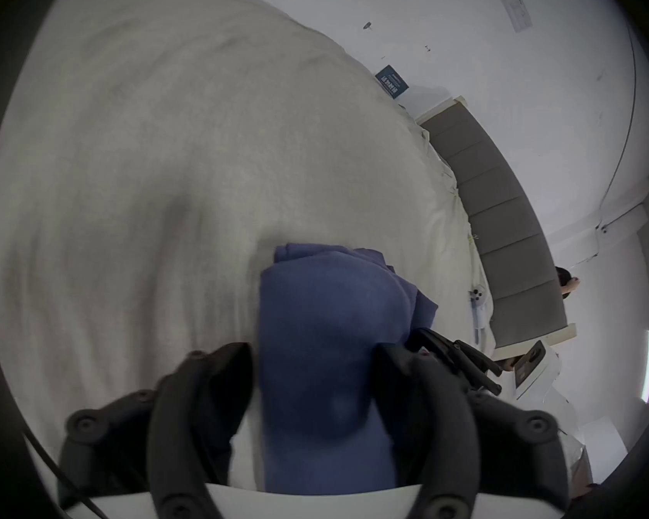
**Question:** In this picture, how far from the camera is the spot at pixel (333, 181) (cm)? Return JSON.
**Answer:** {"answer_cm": 21.1}

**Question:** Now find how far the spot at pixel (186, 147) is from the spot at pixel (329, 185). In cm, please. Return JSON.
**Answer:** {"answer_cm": 13.4}

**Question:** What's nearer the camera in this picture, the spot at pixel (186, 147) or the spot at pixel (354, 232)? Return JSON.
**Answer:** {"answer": "spot at pixel (186, 147)"}

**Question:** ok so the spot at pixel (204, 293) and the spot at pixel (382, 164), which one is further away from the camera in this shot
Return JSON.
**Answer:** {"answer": "spot at pixel (382, 164)"}

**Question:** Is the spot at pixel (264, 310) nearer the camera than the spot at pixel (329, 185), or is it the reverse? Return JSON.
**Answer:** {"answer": "spot at pixel (264, 310)"}

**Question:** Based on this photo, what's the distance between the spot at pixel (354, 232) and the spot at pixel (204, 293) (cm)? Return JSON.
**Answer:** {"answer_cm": 15.0}

